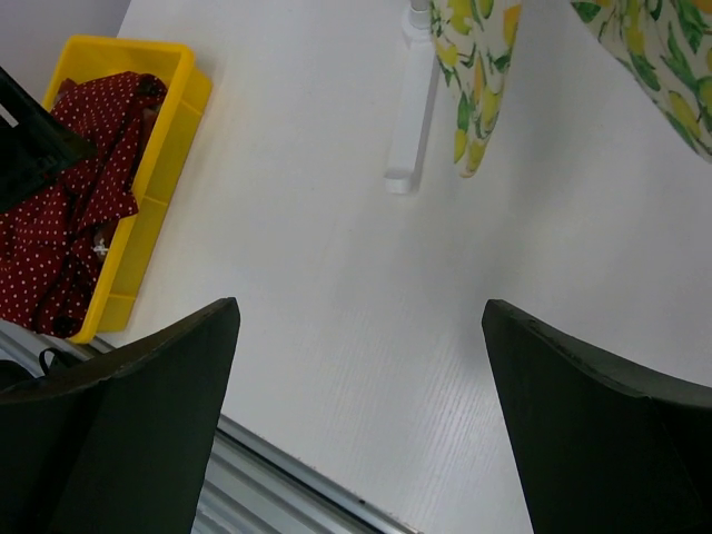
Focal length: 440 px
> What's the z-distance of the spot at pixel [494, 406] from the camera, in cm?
37.3 cm.
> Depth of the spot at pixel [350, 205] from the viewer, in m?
Approximately 0.469 m.
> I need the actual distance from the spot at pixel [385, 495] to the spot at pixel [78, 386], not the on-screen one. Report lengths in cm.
The distance is about 38.4 cm.
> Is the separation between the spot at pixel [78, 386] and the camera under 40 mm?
no
